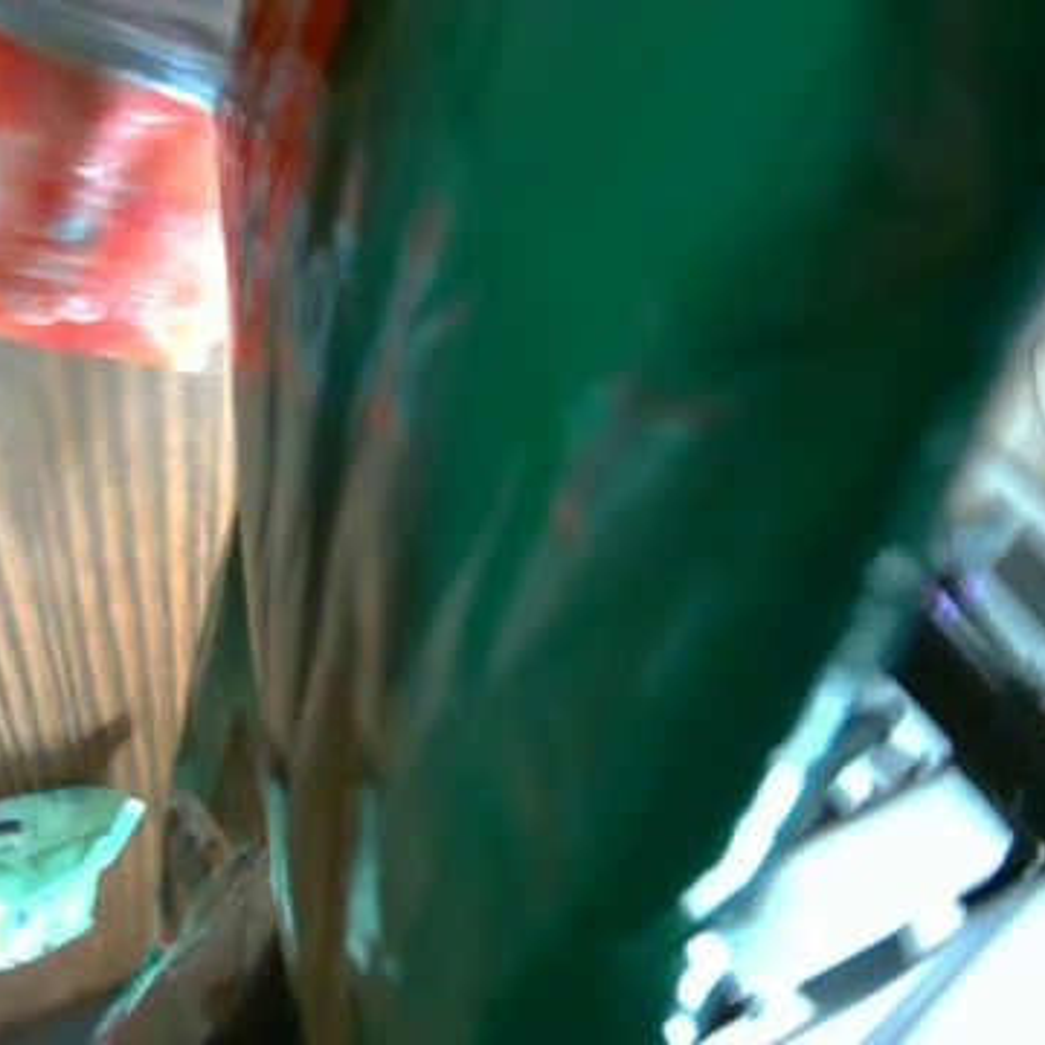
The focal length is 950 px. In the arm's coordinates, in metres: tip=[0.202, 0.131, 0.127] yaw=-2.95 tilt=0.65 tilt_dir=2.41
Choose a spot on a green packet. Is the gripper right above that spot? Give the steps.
Green packet: pixel (7, 860)
Spot straight below the gripper: (119, 230)
Offset right in the picture ≈ -0.090 m
Offset up in the picture ≈ -0.212 m
Picture right, in the arm's axes = (cos(yaw), sin(yaw)) = (cos(-2.95), sin(-2.95)) = (-0.982, -0.190)
Picture up, in the arm's axes = (-sin(yaw), cos(yaw)) = (0.190, -0.982)
Move = offset right × picture right + offset up × picture up = -0.090 × (-0.982, -0.190) + (-0.212) × (0.190, -0.982) = (0.048, 0.225) m
Target = tip + move = (0.202, 0.131) + (0.048, 0.225) = (0.250, 0.356) m
Length of the move = √(0.048² + 0.225²) = 0.230 m
Lined up (within 0.02 m)? 0.230 ≥ 0.02, so no
